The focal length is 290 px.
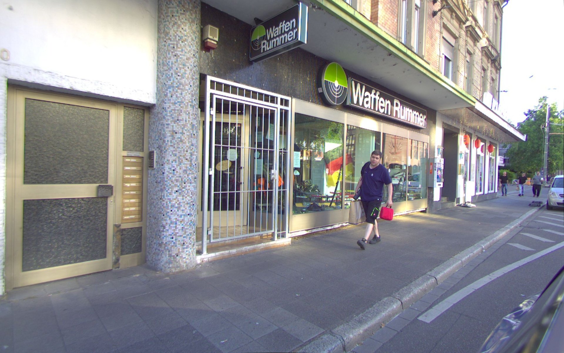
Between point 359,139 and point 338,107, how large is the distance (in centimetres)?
205

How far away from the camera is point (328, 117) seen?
618cm

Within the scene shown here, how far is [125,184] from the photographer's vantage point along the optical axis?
13.4ft

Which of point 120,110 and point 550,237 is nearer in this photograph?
point 120,110

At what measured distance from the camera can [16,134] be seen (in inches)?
128

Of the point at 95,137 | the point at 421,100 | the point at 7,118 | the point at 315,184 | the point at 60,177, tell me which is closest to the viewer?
the point at 7,118

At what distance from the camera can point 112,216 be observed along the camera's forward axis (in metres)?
3.92

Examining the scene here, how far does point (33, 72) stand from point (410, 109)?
862 centimetres

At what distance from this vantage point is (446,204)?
11.9 metres

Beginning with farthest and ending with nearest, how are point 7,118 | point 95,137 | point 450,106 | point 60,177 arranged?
1. point 450,106
2. point 95,137
3. point 60,177
4. point 7,118

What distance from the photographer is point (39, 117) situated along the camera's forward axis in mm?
3393

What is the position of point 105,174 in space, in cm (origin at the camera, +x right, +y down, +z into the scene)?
(-229, 2, 387)

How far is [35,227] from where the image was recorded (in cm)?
342

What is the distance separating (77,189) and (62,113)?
2.95 ft

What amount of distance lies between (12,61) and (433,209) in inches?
454

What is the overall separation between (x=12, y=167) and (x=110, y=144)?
102 centimetres

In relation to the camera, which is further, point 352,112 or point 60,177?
point 352,112

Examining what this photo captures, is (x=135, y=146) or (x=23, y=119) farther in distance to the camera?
(x=135, y=146)

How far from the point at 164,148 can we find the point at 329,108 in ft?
12.2

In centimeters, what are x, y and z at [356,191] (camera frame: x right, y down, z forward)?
(158, 36, 592)

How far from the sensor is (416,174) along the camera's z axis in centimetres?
1066

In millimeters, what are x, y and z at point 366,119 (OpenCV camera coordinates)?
(2199, -1296, 7282)

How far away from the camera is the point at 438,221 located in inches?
335
